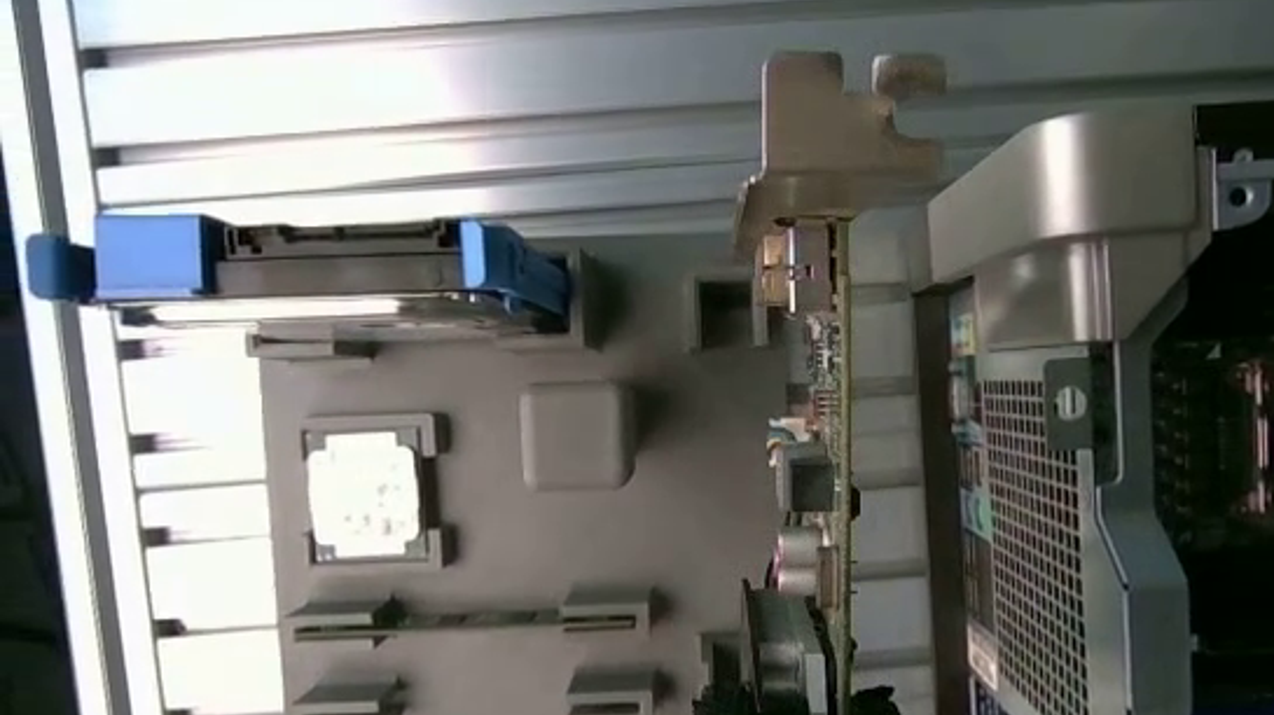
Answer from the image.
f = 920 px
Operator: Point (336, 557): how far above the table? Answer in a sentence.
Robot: Its height is 1.9 cm.
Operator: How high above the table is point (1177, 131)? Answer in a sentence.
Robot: It's 17.2 cm up.
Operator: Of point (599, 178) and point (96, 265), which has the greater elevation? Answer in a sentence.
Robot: Point (96, 265) is higher.
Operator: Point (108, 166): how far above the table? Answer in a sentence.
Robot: Its height is 0.0 cm.
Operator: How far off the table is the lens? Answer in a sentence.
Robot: It's 39.5 cm up.
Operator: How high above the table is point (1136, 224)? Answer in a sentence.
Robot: It's 17.1 cm up.
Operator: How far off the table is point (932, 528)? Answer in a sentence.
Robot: It's 1.8 cm up.
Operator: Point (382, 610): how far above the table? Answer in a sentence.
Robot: Its height is 1.8 cm.
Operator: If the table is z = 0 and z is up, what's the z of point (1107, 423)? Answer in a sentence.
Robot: It's 15.3 cm up.
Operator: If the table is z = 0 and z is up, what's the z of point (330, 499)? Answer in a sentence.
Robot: It's 2.2 cm up.
